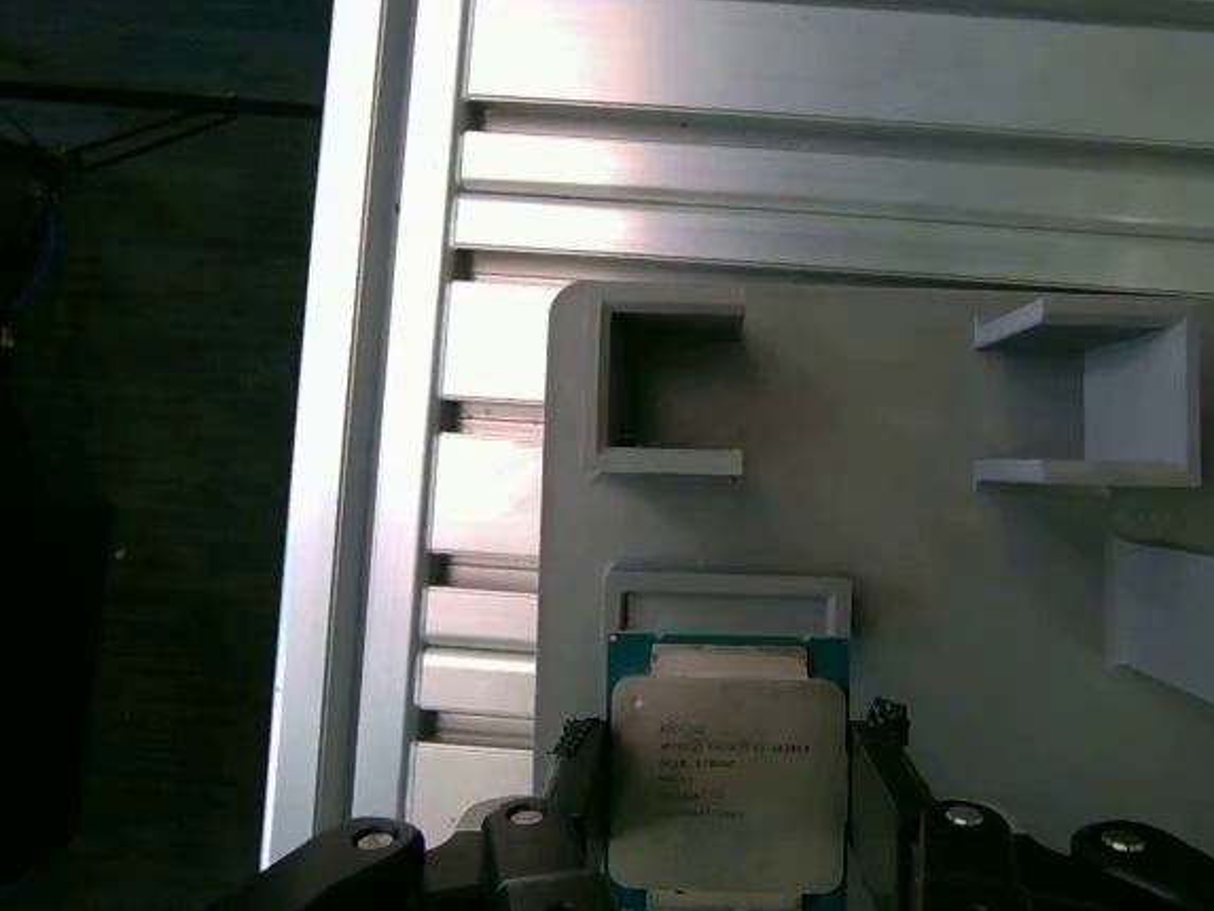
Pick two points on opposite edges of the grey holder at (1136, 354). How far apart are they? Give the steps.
True size ≈ 3.8 cm
Edge pixels: (1087, 299), (1087, 484)
Size in the image = 484 - 299 = 185 px
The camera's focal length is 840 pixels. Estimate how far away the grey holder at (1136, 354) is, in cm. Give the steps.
Distance from the camera = focal length · true size / size in the image = 840 · 3.8 / 185 = 17.3 cm
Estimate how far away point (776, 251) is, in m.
0.22
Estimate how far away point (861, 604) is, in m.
0.21
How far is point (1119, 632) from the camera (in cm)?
20.5
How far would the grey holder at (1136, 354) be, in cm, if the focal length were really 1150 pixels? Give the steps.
Distance from the camera = focal length · true size / size in the image = 1150 · 3.8 / 185 = 23.6 cm
